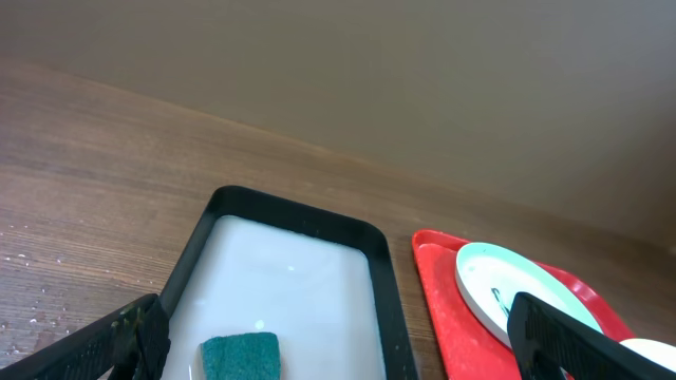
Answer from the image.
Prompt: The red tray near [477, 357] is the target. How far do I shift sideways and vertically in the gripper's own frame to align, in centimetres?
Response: 13.2 centimetres to the right, 21.3 centimetres down.

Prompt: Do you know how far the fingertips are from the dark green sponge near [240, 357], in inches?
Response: Roughly 5.9 inches.

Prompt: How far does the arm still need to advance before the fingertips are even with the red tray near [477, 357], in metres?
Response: Roughly 0.152 metres.

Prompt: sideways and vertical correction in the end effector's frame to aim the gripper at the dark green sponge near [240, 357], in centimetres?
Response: 6.1 centimetres to the left, 11.4 centimetres down.

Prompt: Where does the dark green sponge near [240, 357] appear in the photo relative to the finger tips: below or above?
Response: Below.

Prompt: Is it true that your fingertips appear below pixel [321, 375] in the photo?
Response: No.

